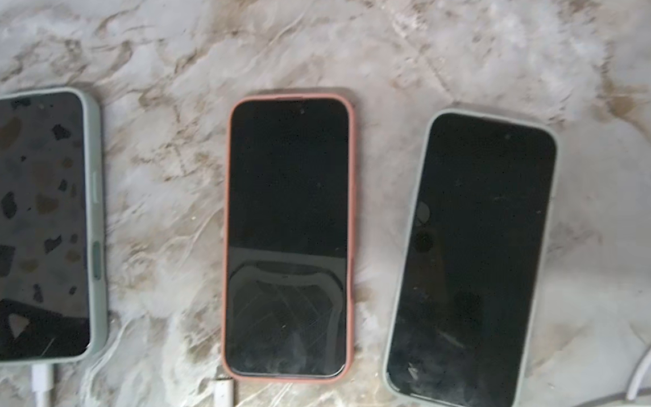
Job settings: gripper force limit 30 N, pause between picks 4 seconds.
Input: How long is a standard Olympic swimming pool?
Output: 50 metres
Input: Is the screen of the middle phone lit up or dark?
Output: Dark
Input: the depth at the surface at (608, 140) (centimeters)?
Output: 19.1
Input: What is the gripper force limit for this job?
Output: 30 N
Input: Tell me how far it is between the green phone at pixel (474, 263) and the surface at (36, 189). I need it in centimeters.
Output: 25.7
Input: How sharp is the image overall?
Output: The image is somewhat soft and lacks fine detail.
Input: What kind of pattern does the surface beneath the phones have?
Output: It has a marble-like pattern of pale grey and white with brownish veins.
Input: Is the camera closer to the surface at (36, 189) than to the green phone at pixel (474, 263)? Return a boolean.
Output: false
